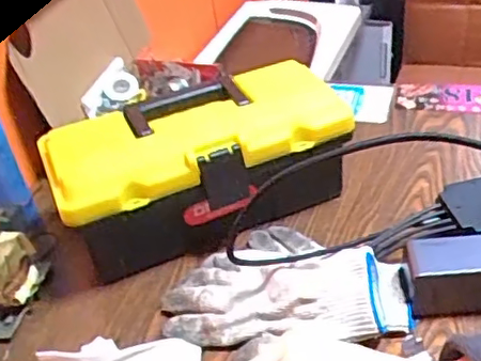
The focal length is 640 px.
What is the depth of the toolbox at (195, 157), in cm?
66.8
